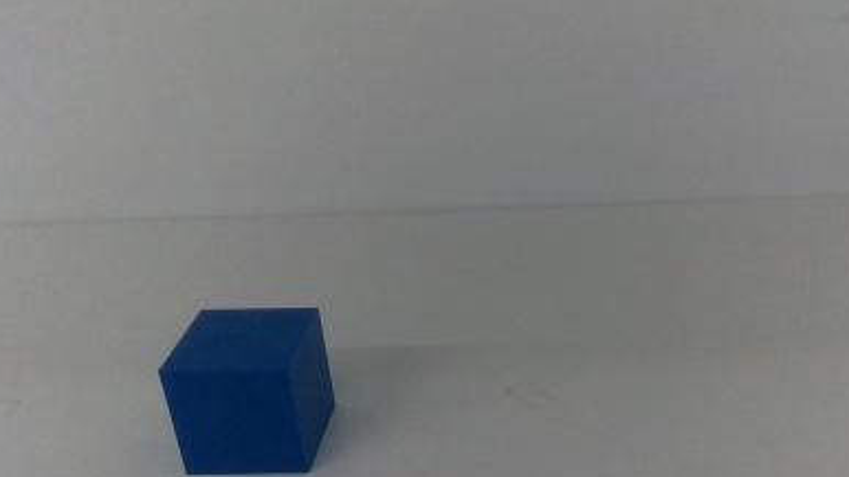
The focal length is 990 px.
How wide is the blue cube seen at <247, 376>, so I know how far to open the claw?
6.9 centimeters
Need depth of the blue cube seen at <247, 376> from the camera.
38.8 centimeters
